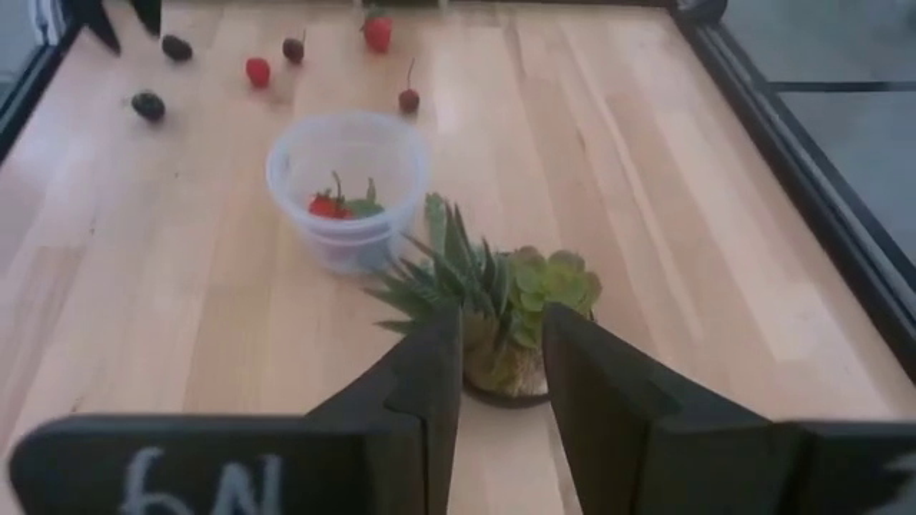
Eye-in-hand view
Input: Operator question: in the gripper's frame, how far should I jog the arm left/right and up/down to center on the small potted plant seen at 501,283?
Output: Right by 0.6 inches, down by 1.9 inches
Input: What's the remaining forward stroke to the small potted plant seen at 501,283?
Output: Around 5.5 inches
